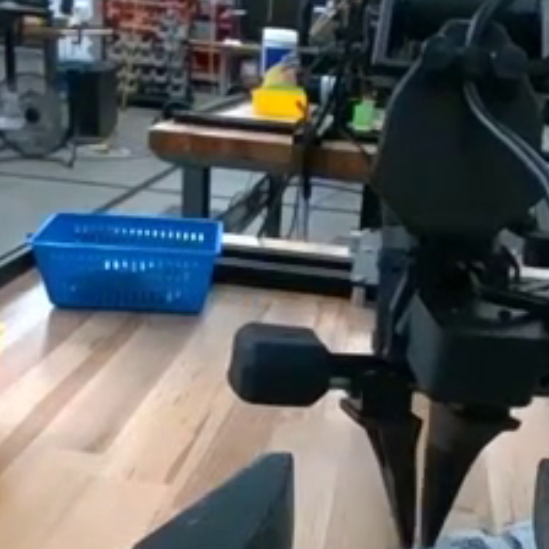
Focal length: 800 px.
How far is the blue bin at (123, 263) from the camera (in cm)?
64.4
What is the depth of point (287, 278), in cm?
77.2
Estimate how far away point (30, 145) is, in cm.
413.1
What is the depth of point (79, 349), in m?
0.600
